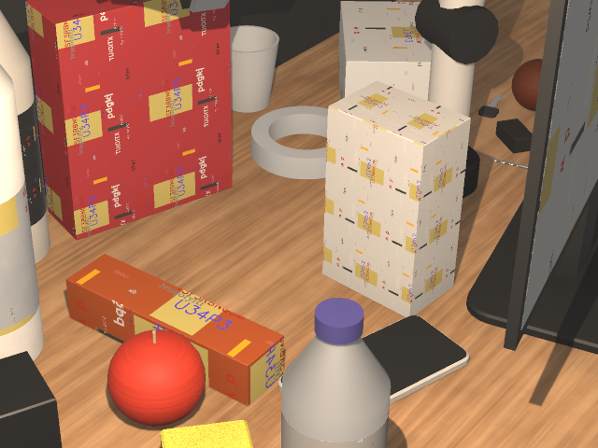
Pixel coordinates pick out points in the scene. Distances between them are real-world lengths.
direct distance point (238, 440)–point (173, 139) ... 37.1 cm
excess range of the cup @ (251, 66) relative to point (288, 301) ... 24.8 cm
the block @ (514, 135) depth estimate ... 129.6 cm
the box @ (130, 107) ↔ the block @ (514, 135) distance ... 41.4 cm
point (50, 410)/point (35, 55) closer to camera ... Point (50, 410)
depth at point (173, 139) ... 116.1 cm
